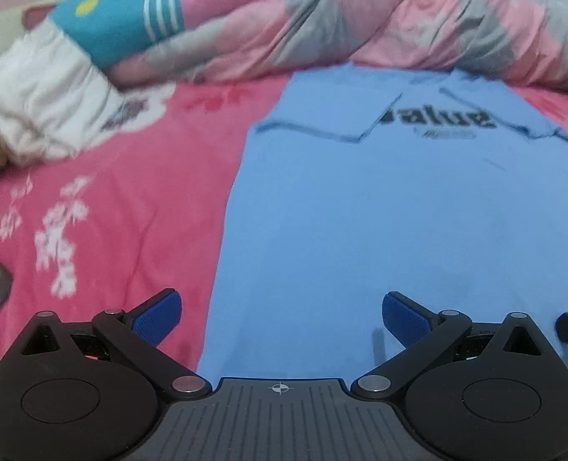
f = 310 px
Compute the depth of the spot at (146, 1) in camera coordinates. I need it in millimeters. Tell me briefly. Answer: Depth: 445 mm.
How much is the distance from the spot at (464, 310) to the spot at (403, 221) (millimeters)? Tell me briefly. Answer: Straight line: 83 mm.
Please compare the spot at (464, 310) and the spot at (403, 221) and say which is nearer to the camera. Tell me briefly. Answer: the spot at (464, 310)
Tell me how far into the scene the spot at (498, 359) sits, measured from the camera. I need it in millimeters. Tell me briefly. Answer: Approximately 62 mm.
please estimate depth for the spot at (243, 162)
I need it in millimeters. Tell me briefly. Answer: 296 mm from the camera.
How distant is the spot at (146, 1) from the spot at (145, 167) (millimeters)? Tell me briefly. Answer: Roughly 408 mm in a straight line.
